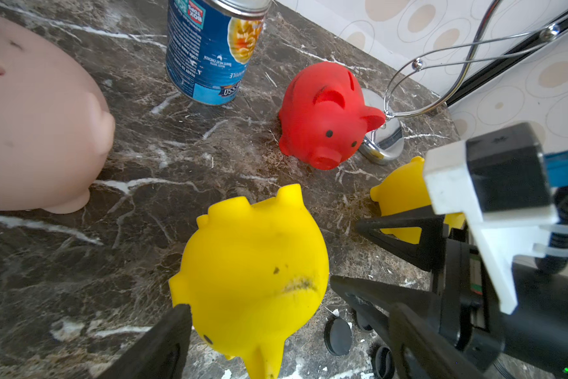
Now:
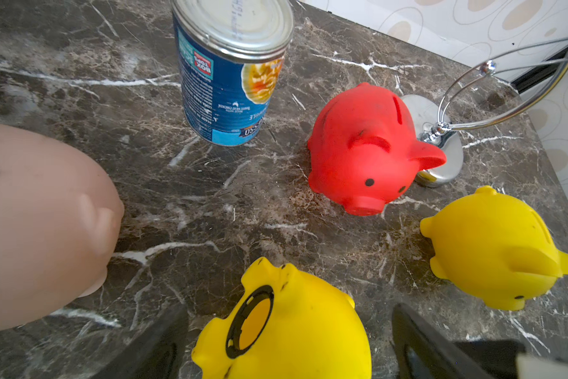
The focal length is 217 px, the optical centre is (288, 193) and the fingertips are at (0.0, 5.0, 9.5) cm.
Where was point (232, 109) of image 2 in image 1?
[216, 63]
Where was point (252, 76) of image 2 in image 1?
[237, 31]
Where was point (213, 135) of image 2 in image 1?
[194, 90]
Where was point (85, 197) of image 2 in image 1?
[93, 96]
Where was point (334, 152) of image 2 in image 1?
[301, 110]
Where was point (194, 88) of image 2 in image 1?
[183, 38]
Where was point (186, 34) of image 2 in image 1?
out of view
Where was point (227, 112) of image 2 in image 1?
[211, 65]
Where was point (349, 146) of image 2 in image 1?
[314, 102]
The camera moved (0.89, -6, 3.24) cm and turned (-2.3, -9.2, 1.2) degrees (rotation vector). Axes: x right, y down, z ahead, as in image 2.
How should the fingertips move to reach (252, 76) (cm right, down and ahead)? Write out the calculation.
Same point in image 1: (237, 31)
Lens distortion: small, but non-square pixels can throw off triangulation
Estimated depth ~ 15.6 cm
Right of the camera ~ -2.6 cm
Down from the camera ~ -7.9 cm
From the fingertips = (right, down, depth) - fingertips = (-2.6, -7.9, 15.6) - (0.0, 5.0, 9.5) = (-2.6, -12.9, 6.1) cm
Would closing now pinch that exact spot? no
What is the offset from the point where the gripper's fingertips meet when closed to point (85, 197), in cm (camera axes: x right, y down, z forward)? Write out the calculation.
Same point in image 1: (93, 96)
Lens distortion: small, but non-square pixels can throw off triangulation
Estimated depth ~ 11.2 cm
Right of the camera = (x - centre x) * depth / focal length = (85 - 288) * 11.2 / 217 = -10.5 cm
Down from the camera = (y - centre y) * depth / focal length = (197 - 193) * 11.2 / 217 = 0.2 cm
From the fingertips = (right, down, depth) - fingertips = (-10.5, 0.2, 11.2) - (0.0, 5.0, 9.5) = (-10.5, -4.8, 1.7) cm
Would closing now pinch that exact spot? no
